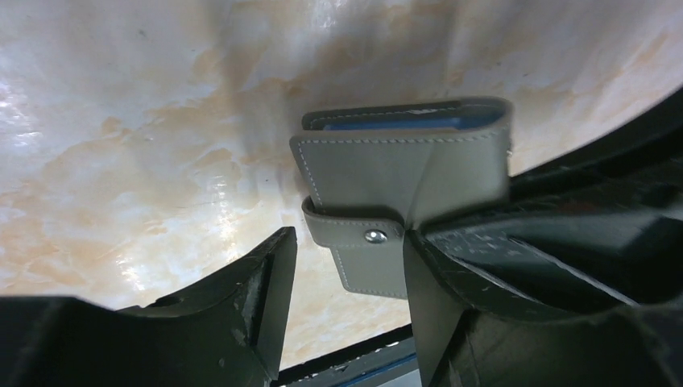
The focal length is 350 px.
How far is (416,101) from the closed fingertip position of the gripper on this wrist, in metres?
0.069

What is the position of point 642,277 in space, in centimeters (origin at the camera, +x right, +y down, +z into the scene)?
(10.2, 2.9, 11.8)

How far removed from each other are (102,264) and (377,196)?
12.5 centimetres

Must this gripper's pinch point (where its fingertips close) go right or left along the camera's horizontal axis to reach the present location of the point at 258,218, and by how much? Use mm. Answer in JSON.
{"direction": "left", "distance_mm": 44}

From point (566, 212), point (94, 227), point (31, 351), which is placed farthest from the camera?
point (94, 227)

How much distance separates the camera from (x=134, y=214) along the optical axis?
14.2 cm

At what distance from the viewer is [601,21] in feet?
0.551

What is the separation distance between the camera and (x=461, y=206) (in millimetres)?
134

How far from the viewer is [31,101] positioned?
10.2cm

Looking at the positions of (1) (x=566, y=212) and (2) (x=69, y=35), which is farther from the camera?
(1) (x=566, y=212)

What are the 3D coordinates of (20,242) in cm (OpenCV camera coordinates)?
(-12.4, 1.9, 13.1)

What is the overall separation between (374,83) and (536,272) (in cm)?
10.0

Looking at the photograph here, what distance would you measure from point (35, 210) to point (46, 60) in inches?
2.33

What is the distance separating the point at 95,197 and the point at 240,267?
7.4cm

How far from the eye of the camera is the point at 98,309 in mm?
38

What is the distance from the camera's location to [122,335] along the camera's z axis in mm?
41

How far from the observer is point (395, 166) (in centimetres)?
12.5

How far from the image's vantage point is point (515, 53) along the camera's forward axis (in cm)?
16.1

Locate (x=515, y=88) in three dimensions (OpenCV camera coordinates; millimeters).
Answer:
(87, -54, 177)

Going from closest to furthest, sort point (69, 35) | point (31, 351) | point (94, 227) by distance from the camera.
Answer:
point (31, 351) → point (69, 35) → point (94, 227)

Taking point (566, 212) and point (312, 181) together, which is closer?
point (566, 212)

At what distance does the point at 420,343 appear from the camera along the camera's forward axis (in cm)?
10.6

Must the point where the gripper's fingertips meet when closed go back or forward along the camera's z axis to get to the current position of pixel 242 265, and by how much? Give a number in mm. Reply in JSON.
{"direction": "back", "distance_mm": 50}

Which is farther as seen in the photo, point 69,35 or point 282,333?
point 282,333

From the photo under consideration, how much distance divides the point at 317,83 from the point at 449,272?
0.084 metres

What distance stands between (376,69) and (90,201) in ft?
0.398

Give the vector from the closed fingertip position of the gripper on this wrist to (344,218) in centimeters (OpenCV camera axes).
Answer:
(-0.1, -0.9, 0.2)
